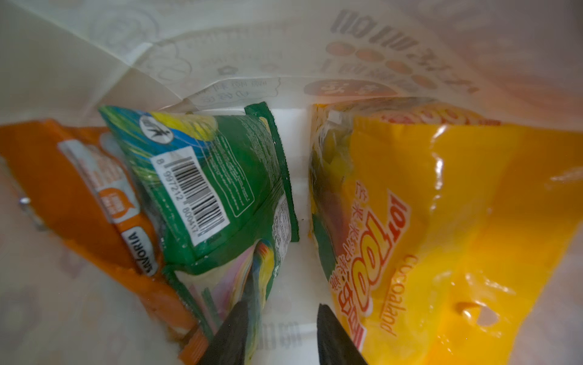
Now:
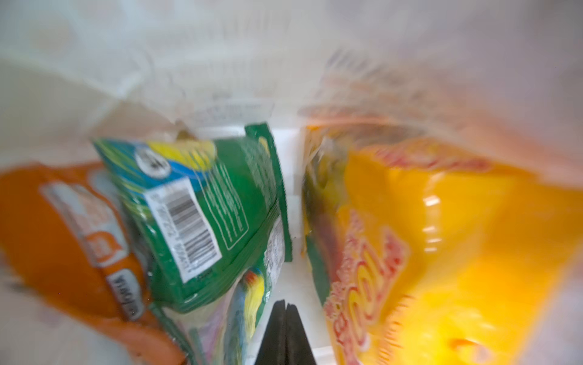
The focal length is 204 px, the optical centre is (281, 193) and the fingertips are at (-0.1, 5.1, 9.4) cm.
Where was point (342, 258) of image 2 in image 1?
[348, 231]
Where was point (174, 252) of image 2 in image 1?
[183, 216]
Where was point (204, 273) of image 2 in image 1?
[213, 237]
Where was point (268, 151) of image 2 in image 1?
[269, 129]
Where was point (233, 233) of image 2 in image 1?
[239, 201]
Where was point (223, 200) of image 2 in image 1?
[226, 170]
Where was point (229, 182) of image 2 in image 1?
[232, 154]
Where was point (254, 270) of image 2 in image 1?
[265, 242]
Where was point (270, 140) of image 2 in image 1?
[271, 119]
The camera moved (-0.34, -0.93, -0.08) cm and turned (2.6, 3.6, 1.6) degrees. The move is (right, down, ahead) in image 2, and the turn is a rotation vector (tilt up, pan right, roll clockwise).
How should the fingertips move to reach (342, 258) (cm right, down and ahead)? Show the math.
In image 1: (348, 231)
Lens distortion: small, but non-square pixels can throw off triangulation
Depth ≈ 11.1 cm
Right of the camera ≈ 3.3 cm
Down from the camera ≈ 3.3 cm
Offset = (right, down, depth) − fingertips = (3.3, 3.3, 11.1) − (-0.1, 5.1, 9.4) = (3.4, -1.8, 1.7) cm
Between the fingers? no
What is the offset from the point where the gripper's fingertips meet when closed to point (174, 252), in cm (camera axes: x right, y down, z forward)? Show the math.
In image 1: (183, 216)
Lens distortion: small, but non-square pixels can throw off triangulation
Depth ≈ 7.5 cm
Right of the camera ≈ -3.9 cm
Down from the camera ≈ 2.0 cm
Offset = (right, down, depth) − fingertips = (-3.9, 2.0, 7.5) − (-0.1, 5.1, 9.4) = (-3.8, -3.1, -1.9) cm
Between the fingers? no
